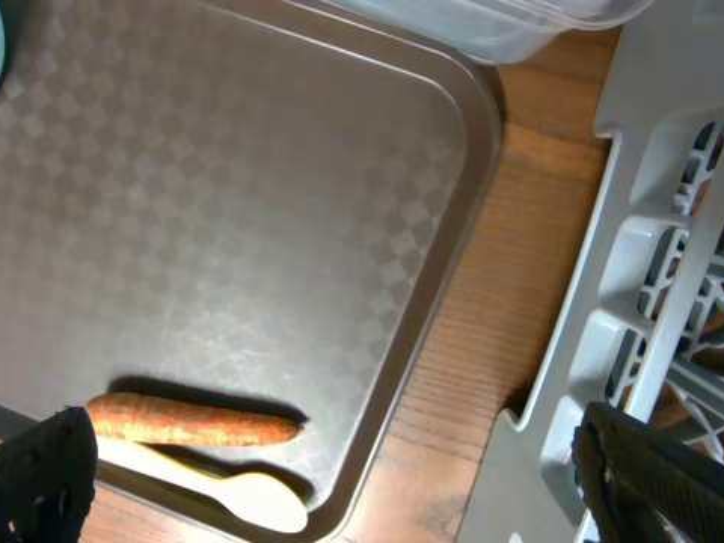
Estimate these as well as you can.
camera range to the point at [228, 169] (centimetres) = 26.4
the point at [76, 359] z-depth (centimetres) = 28.9
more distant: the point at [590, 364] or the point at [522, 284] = point at [522, 284]
